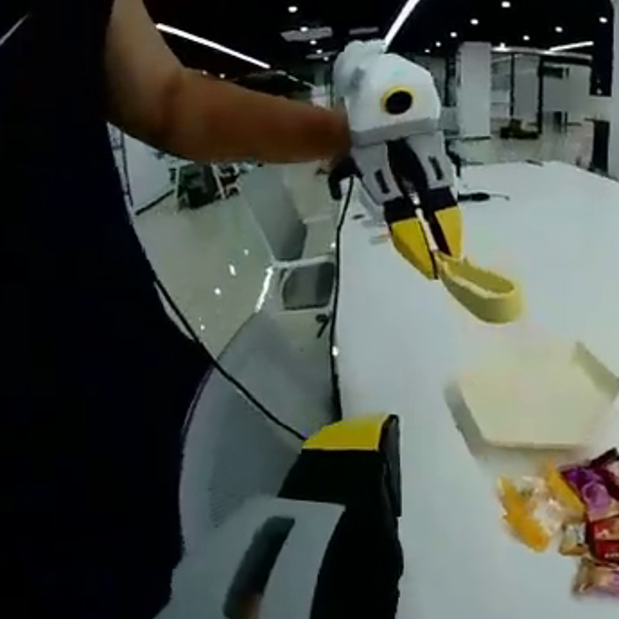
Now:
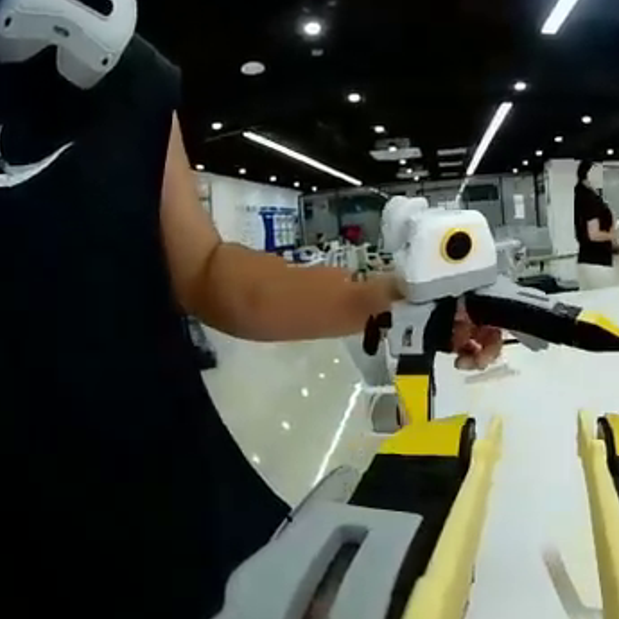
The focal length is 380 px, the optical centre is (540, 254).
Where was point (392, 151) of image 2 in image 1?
[303, 32]
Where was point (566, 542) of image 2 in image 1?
[467, 383]
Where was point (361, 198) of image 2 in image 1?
[269, 81]
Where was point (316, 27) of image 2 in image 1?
out of view
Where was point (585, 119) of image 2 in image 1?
[505, 4]
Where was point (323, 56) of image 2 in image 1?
out of view
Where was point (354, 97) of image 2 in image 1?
out of view
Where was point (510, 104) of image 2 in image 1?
out of view
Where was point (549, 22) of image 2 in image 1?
out of view
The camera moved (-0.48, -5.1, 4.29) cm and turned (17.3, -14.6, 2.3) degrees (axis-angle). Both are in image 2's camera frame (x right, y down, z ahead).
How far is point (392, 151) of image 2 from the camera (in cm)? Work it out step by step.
Match in image 1: (303, 32)
Lens distortion: too large to triangulate
Estimated depth ≈ 509.6 cm
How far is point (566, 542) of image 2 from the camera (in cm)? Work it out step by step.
Match in image 1: (467, 383)
Lens distortion: too large to triangulate
Estimated depth ≈ 38.3 cm
